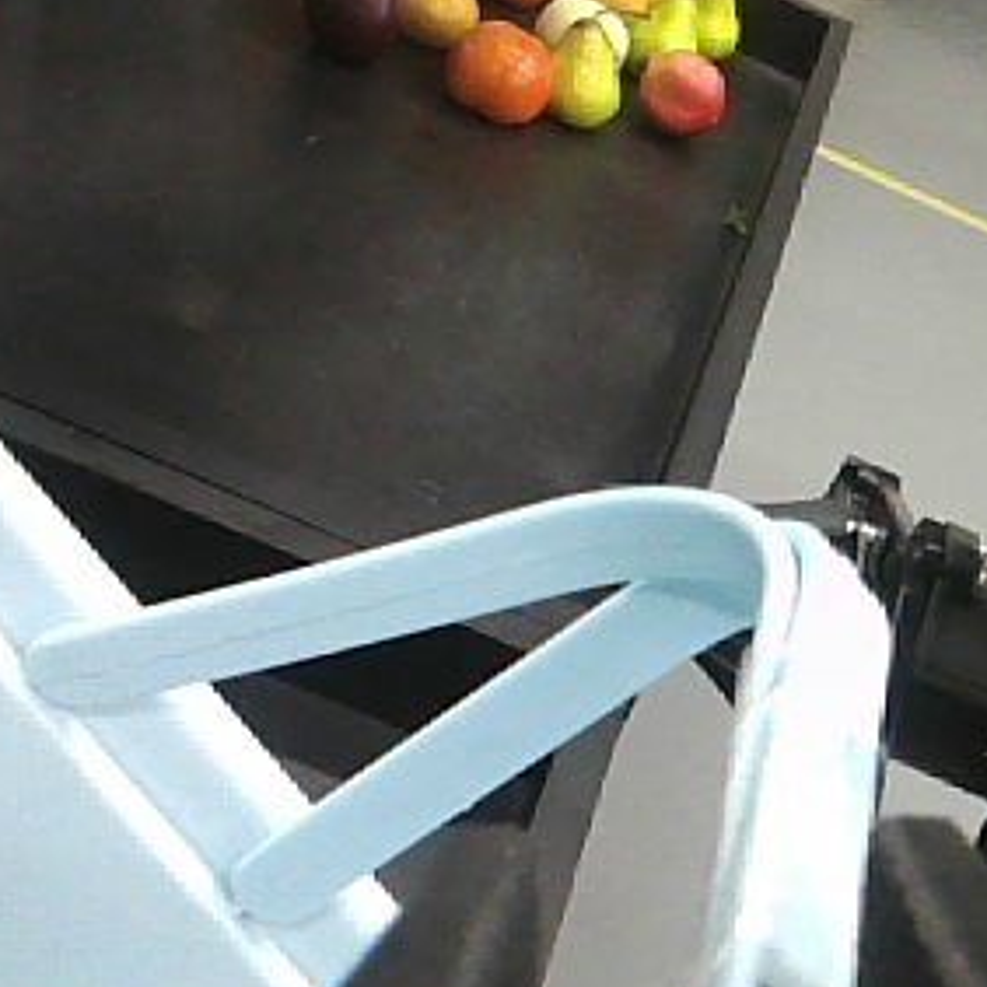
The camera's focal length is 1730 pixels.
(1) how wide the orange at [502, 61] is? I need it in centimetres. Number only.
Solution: 8.6
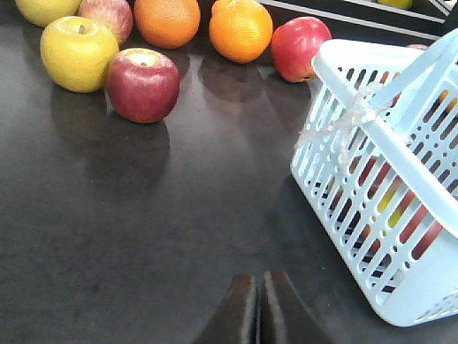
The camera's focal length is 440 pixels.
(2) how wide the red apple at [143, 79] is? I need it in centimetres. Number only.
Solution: 7.6
